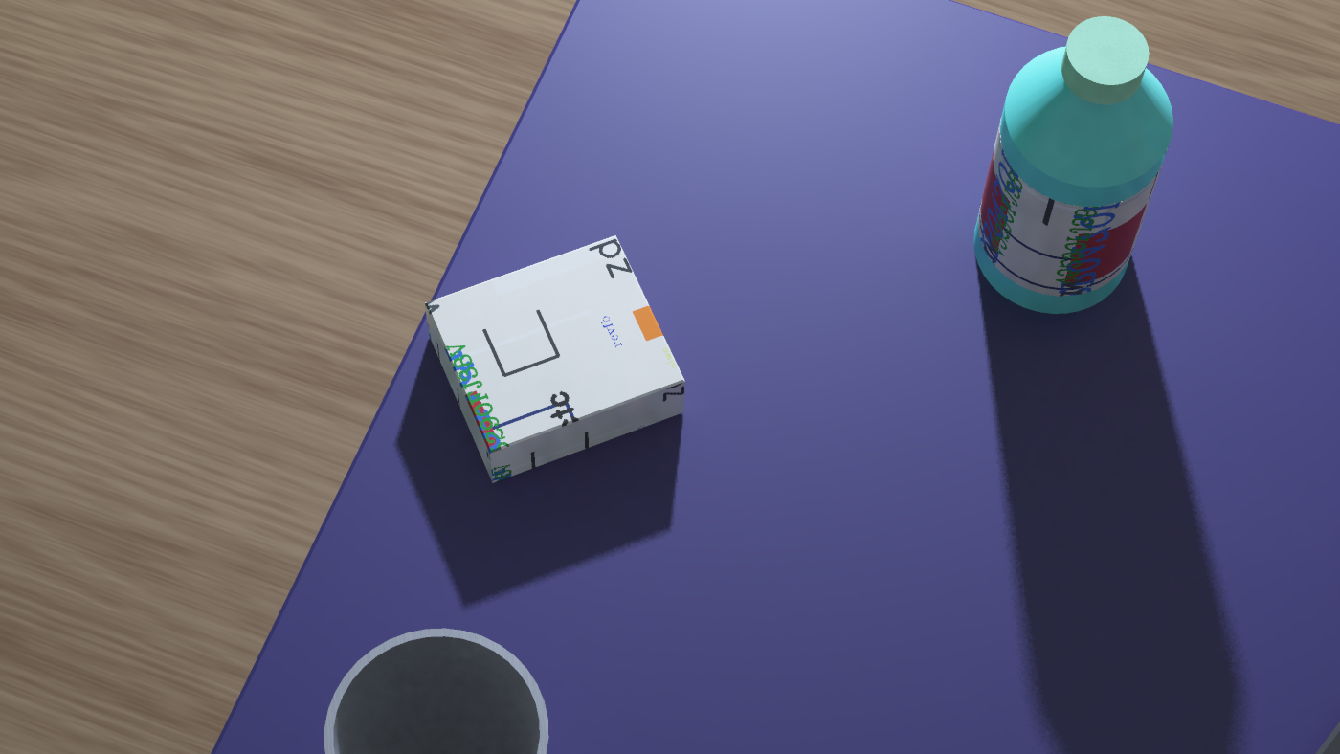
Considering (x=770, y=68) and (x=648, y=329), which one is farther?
(x=770, y=68)

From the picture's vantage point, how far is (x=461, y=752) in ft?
3.226

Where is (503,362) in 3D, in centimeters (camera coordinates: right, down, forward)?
(-6.4, -0.6, 103.7)

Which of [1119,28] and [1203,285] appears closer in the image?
[1119,28]

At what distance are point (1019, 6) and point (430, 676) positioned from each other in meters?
1.087

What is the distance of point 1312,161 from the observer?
111.9 cm

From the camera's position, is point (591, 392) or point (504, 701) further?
point (591, 392)

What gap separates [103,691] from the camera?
165.3cm

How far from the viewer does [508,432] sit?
102.3 cm

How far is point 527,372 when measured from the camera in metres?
1.035

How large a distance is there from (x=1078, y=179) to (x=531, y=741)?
0.957 ft

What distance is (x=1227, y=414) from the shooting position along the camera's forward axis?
1064 mm

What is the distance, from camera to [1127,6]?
6.240 feet

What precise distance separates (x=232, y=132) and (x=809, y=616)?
3.049 ft

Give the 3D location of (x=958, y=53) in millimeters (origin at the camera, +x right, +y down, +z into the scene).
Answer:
(123, -138, 1141)

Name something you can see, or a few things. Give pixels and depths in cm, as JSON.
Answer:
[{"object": "bottle", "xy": [1073, 169], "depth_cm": 99.4}]

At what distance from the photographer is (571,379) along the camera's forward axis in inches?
40.72

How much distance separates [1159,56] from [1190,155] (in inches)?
30.90
